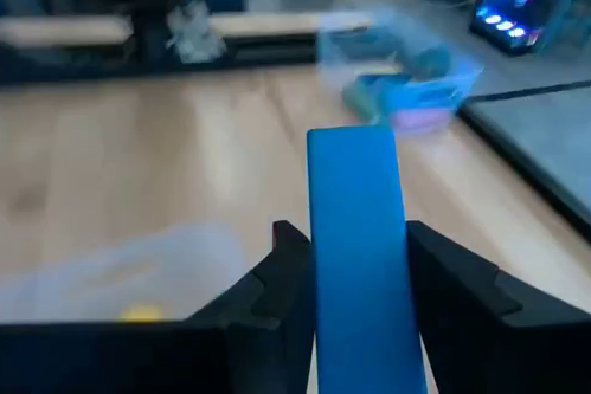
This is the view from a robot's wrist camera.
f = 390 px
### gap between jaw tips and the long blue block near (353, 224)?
17 millimetres.

